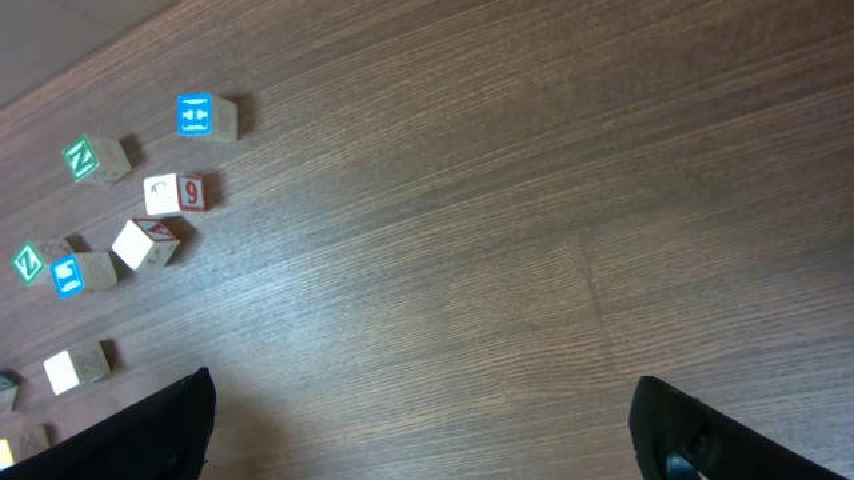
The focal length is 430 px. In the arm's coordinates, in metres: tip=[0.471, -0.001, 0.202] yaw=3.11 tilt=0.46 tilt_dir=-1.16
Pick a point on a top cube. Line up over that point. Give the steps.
Top cube: pixel (206, 111)
Going straight down, the gripper lands at: (487, 285)
Error right in the picture ≈ -0.205 m
Error up in the picture ≈ 0.125 m
Picture right, in the arm's axes = (cos(yaw), sin(yaw)) = (cos(3.11), sin(3.11)) = (-1.000, 0.032)
Picture up, in the arm's axes = (-sin(yaw), cos(yaw)) = (-0.032, -1.000)
Move = error right × picture right + error up × picture up = -0.205 × (-1.000, 0.032) + 0.125 × (-0.032, -1.000) = (0.201, -0.132) m
New position = tip + move = (0.471, -0.001) + (0.201, -0.132) = (0.672, -0.133) m
Length of the move = √(0.201² + (-0.132)²) = 0.240 m
Lined up already (within 0.02 m)? 0.240 ≥ 0.02, so no
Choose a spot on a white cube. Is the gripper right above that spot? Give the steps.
White cube: pixel (75, 367)
Going straight down, the gripper lands at: (487, 285)
Error right in the picture ≈ -0.340 m
Error up in the picture ≈ -0.079 m
Picture right, in the arm's axes = (cos(yaw), sin(yaw)) = (cos(3.11), sin(3.11)) = (-1.000, 0.032)
Picture up, in the arm's axes = (-sin(yaw), cos(yaw)) = (-0.032, -1.000)
Move = error right × picture right + error up × picture up = -0.340 × (-1.000, 0.032) + (-0.079) × (-0.032, -1.000) = (0.343, 0.068) m
New position = tip + move = (0.471, -0.001) + (0.343, 0.068) = (0.814, 0.067) m
Length of the move = √(0.343² + 0.068²) = 0.350 m
Lined up (within 0.02 m)? 0.350 ≥ 0.02, so no
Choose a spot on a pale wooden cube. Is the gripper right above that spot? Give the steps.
Pale wooden cube: pixel (147, 242)
Going straight down, the gripper lands at: (487, 285)
Error right in the picture ≈ -0.260 m
Error up in the picture ≈ 0.027 m
Picture right, in the arm's axes = (cos(yaw), sin(yaw)) = (cos(3.11), sin(3.11)) = (-1.000, 0.032)
Picture up, in the arm's axes = (-sin(yaw), cos(yaw)) = (-0.032, -1.000)
Move = error right × picture right + error up × picture up = -0.260 × (-1.000, 0.032) + 0.027 × (-0.032, -1.000) = (0.259, -0.035) m
New position = tip + move = (0.471, -0.001) + (0.259, -0.035) = (0.730, -0.036) m
Length of the move = √(0.259² + (-0.035)²) = 0.261 m
Lined up (within 0.02 m)? 0.261 ≥ 0.02, so no
